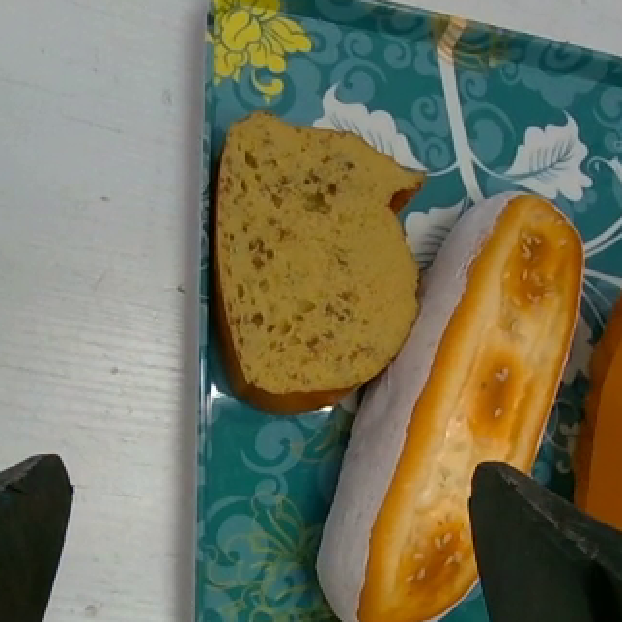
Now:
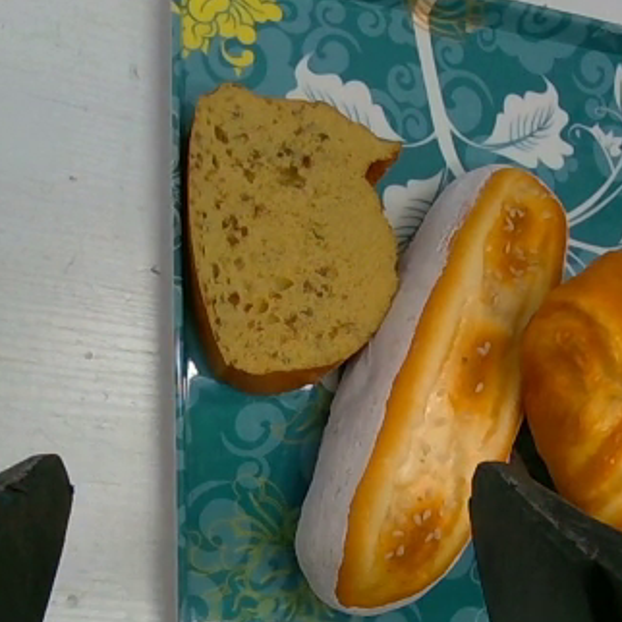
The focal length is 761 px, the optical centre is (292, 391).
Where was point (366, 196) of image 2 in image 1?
[389, 223]
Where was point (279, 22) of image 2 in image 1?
[308, 52]
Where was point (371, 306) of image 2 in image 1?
[391, 331]
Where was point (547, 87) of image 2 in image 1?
[568, 121]
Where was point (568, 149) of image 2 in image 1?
[587, 181]
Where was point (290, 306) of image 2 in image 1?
[312, 328]
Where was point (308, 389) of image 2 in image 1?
[327, 410]
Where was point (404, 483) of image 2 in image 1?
[425, 508]
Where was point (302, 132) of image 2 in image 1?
[329, 160]
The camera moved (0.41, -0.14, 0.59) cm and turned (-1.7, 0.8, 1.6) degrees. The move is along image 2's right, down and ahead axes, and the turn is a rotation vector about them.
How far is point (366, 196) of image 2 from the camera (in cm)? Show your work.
Match in image 1: (389, 223)
Lens distortion: small
With the camera's turn undone = (389, 223) rotated by (1.7, -0.8, -1.6) degrees = (374, 197)
Disparity in x = 374 - 366 = 8 px, too small to triangulate
Depth by eye ≈ 30.8 cm
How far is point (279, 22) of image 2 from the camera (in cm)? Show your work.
Match in image 1: (308, 52)
Lens distortion: small
With the camera's turn undone = (308, 52) rotated by (1.7, -0.8, -1.6) degrees = (288, 24)
Disparity in x = 288 - 279 = 9 px, too small to triangulate
Depth by eye ≈ 32.7 cm
